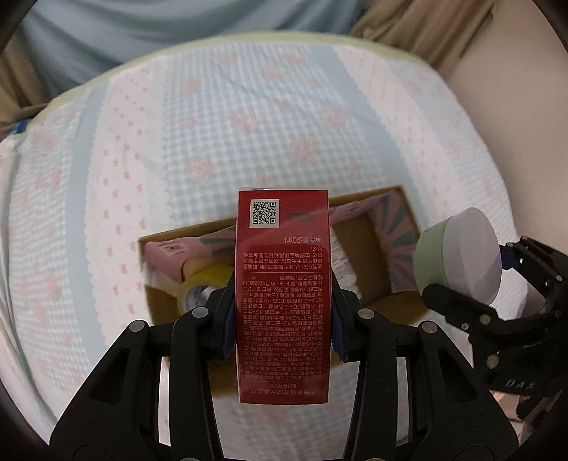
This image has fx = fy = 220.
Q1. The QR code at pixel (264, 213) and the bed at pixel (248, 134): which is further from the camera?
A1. the bed

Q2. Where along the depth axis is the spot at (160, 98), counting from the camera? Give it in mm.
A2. 339 millimetres

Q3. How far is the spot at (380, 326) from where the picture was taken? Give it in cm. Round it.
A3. 7 centimetres

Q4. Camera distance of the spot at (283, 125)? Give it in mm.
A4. 354 millimetres

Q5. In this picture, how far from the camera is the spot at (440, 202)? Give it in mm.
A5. 369 millimetres

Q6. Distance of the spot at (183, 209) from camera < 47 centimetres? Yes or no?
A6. yes

